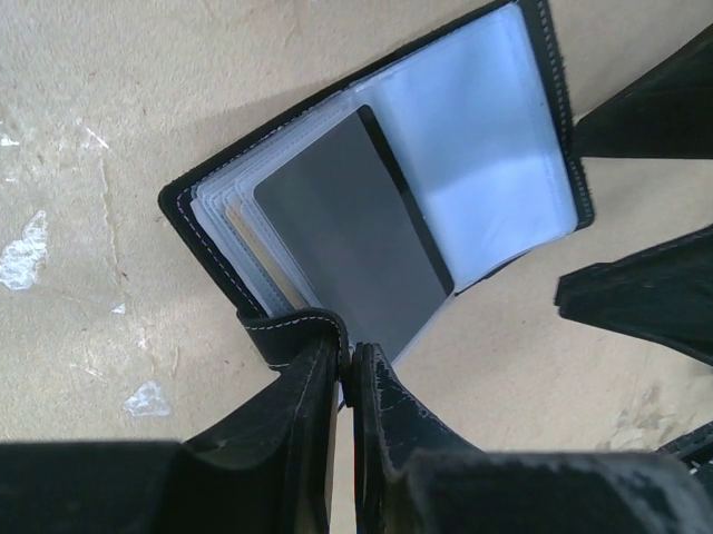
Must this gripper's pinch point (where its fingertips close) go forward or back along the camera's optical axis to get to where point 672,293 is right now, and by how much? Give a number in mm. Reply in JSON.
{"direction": "back", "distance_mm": 30}

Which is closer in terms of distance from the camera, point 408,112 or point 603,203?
point 408,112

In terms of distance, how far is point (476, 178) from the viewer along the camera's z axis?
191 millimetres

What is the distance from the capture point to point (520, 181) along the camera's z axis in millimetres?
195

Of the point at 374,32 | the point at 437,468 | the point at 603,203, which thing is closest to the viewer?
the point at 437,468

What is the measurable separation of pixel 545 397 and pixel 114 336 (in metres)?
0.216

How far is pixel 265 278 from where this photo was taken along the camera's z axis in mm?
154

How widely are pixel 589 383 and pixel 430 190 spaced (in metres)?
0.163

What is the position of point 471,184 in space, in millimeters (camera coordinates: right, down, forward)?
(46, -33, 191)

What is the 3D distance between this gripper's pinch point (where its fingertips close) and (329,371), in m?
0.035

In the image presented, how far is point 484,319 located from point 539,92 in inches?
4.11

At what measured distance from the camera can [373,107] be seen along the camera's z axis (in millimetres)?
173

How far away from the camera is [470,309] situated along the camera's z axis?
225 millimetres

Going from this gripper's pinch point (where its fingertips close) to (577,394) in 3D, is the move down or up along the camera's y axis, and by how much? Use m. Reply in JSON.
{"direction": "down", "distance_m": 0.048}

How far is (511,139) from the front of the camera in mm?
188

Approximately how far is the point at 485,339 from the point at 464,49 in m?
0.133

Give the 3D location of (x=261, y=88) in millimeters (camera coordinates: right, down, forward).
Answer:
(-33, -61, 166)

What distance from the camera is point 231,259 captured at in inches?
5.84

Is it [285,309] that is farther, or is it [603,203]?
[603,203]

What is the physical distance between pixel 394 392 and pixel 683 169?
218 millimetres

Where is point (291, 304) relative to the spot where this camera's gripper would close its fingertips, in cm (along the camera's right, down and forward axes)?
(-1.9, -1.3, 1.1)

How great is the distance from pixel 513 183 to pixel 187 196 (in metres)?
0.126

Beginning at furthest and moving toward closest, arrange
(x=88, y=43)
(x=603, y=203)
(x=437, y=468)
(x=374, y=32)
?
(x=603, y=203) > (x=374, y=32) > (x=88, y=43) > (x=437, y=468)

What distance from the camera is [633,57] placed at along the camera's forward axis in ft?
0.664

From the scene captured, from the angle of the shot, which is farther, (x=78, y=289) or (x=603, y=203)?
(x=603, y=203)

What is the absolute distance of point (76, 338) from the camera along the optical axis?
0.178m

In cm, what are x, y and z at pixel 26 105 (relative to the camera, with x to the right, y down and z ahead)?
(-10.1, -5.0, 14.9)
